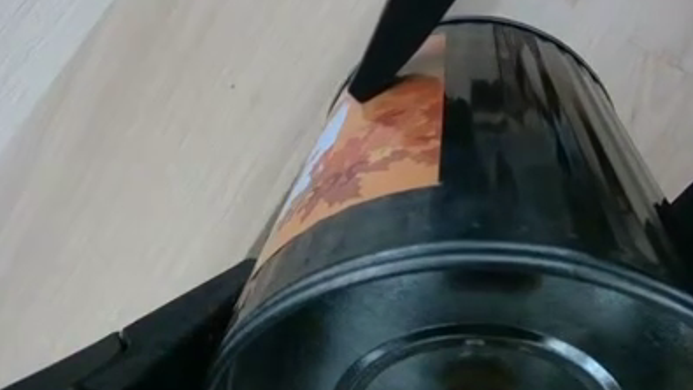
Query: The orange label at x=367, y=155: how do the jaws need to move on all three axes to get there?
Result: left 1.6 centimeters, up 2.9 centimeters and back 1.5 centimeters
